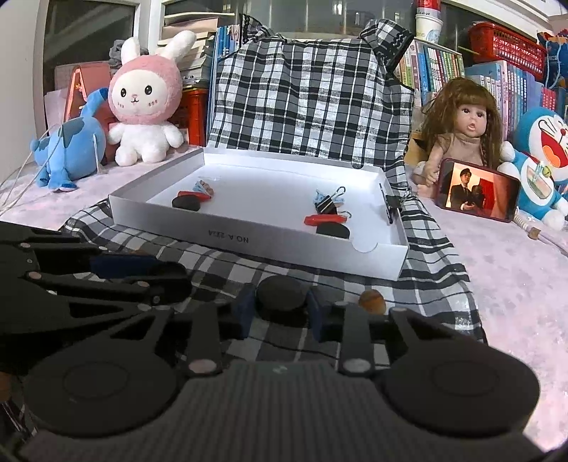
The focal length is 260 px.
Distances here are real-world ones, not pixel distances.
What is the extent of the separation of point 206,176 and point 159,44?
45.4cm

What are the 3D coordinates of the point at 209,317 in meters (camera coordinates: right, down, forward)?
(-0.023, 0.030, 0.081)

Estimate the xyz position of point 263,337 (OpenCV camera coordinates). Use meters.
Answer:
(-0.011, 0.069, 0.154)

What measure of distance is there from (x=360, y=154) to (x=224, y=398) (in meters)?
0.483

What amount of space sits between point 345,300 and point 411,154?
42.8 cm

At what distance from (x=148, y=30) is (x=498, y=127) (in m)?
1.082

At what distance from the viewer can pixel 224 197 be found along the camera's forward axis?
0.330 meters

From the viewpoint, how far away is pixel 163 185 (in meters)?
0.343

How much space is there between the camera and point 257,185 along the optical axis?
36.7cm

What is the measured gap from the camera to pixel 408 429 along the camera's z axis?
34mm

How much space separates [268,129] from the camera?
1.609 feet

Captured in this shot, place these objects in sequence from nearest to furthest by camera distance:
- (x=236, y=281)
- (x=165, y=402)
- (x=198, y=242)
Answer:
(x=165, y=402) < (x=236, y=281) < (x=198, y=242)

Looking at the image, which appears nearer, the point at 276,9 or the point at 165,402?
the point at 165,402

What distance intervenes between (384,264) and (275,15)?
0.864 m

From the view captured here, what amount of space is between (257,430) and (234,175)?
1.271ft

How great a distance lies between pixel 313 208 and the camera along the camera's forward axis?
314 mm

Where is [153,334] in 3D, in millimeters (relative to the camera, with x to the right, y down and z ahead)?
(-37, 31, 66)

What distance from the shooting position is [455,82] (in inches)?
13.37

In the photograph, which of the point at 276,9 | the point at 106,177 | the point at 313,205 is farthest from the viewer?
the point at 276,9

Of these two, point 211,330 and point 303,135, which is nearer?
point 211,330

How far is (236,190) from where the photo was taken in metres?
0.350

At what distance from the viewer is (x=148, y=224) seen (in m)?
0.244

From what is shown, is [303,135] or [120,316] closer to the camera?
[120,316]
